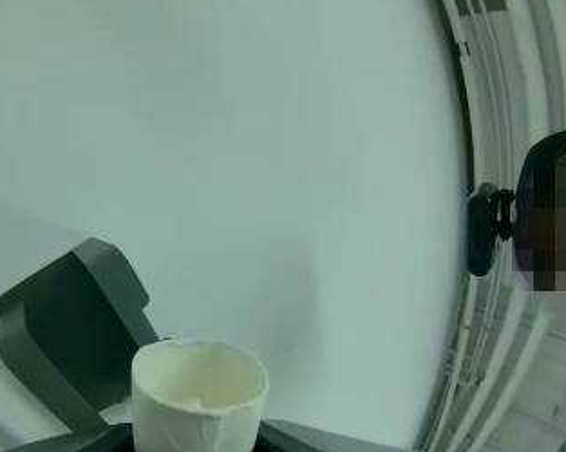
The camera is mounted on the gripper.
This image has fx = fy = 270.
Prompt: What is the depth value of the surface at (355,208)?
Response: ~494 mm

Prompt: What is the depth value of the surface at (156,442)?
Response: ~52 mm

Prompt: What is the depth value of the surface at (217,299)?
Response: ~287 mm

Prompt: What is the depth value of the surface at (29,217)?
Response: ~147 mm

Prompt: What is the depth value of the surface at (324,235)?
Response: ~431 mm

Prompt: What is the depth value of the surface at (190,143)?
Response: ~254 mm

